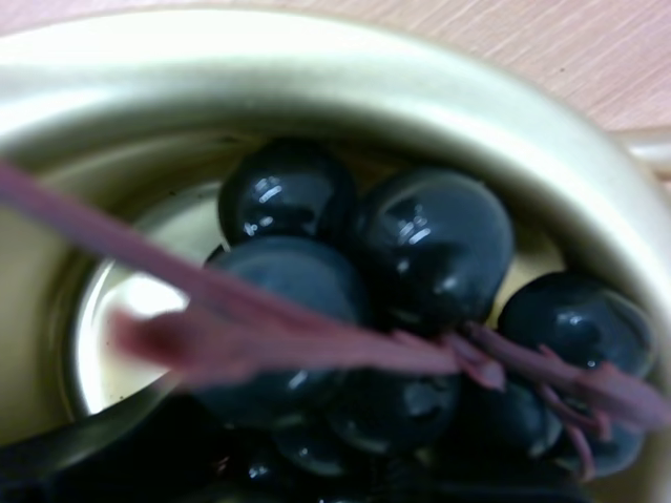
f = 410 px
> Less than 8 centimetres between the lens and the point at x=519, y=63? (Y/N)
N
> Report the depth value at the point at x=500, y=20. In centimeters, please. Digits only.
10.9
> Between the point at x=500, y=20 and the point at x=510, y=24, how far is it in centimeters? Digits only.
0.3
